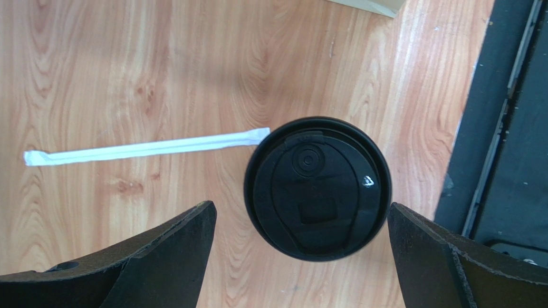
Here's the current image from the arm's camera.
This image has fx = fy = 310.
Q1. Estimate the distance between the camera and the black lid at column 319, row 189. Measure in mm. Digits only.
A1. 172

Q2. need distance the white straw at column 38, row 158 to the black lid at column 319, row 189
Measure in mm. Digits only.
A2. 291

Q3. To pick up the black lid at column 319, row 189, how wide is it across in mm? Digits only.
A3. 84

